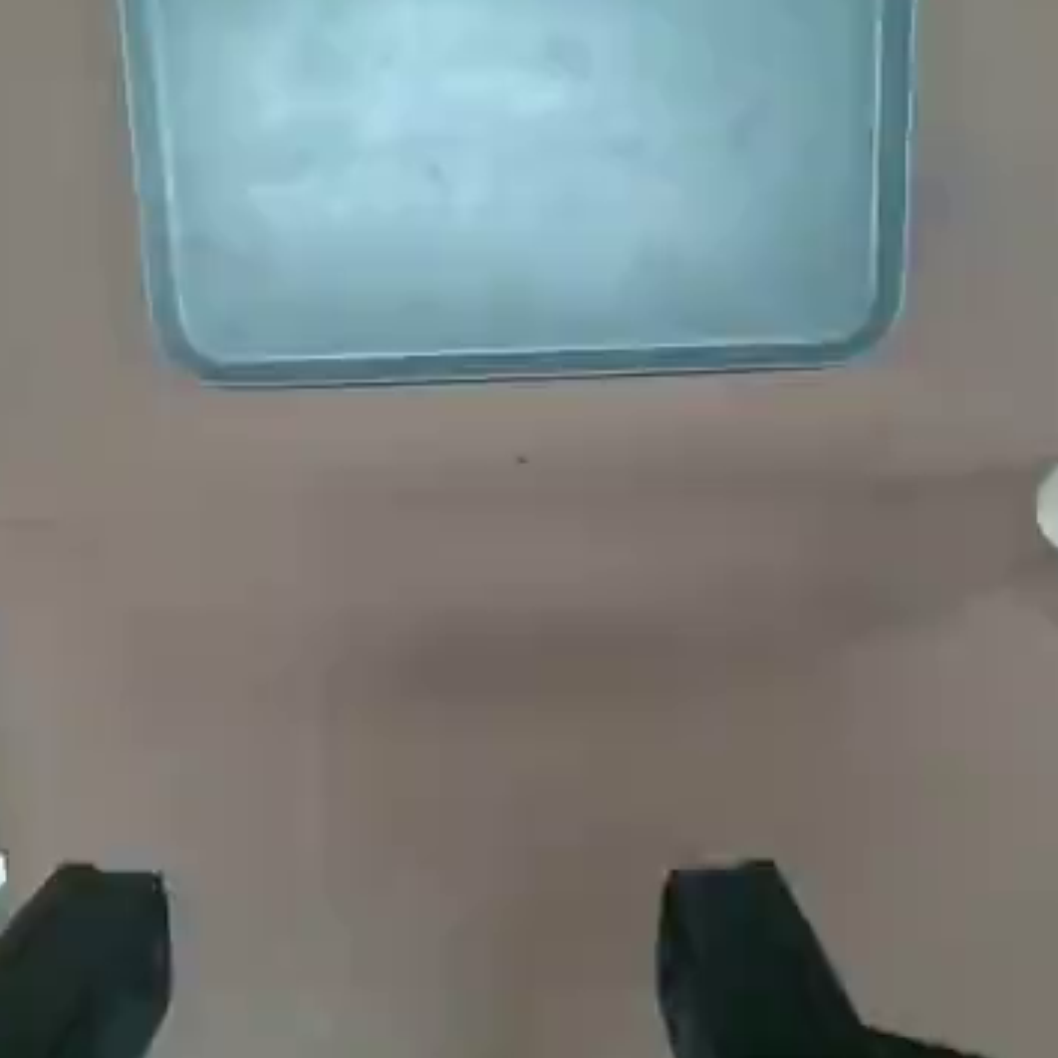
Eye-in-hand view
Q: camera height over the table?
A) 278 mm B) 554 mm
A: B
